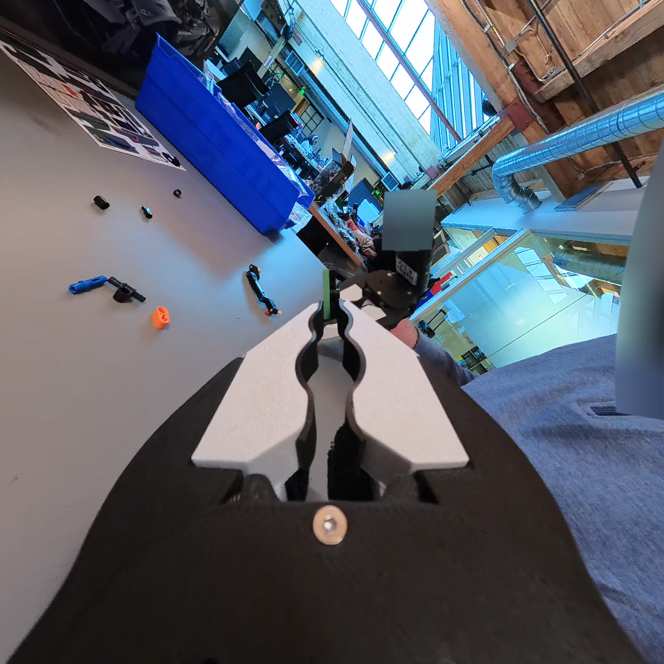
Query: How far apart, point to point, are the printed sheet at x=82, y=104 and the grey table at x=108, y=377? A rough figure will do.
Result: 0.37 m.
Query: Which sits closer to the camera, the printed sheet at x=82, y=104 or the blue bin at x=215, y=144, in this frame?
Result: The printed sheet.
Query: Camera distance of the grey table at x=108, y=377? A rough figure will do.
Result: 0.15 m.
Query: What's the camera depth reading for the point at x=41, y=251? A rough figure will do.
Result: 0.17 m.
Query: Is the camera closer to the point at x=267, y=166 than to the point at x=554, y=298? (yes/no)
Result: Yes.
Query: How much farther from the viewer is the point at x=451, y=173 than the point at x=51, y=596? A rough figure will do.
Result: 3.53 m.
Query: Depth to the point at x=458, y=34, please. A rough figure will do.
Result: 3.14 m.
